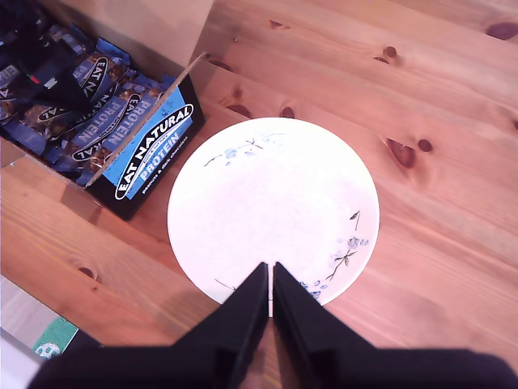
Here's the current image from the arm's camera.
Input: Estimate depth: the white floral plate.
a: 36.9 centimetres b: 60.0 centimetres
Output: a
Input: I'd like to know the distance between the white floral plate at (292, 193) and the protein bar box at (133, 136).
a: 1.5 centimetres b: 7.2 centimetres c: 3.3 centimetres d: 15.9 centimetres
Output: d
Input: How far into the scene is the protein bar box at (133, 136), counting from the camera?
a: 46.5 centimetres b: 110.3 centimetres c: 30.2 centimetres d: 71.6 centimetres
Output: c
